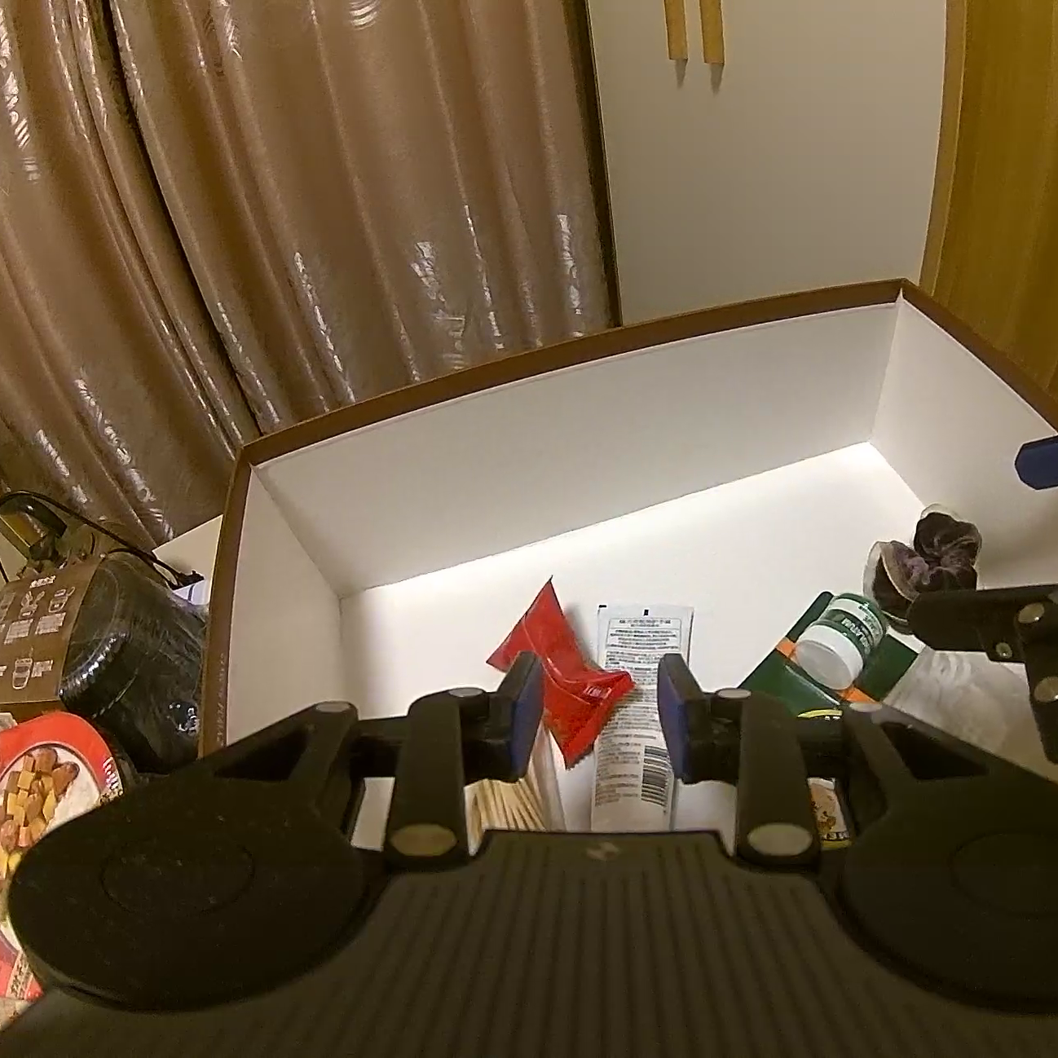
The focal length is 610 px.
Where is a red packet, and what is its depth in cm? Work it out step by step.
Location: (581, 695)
Opposite edges: (517, 623), (602, 725)
Span in pixels = √((602 − 517)² + (725 − 623)²) = 133 px
Actual span ≈ 5.7 cm
Distance from the camera = focal length × actual span ÷ span in pixels = 610 × 5.7 ÷ 133 = 26.1 cm
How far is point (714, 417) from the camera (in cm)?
30.6
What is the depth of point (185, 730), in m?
0.23
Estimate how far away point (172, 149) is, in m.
0.70
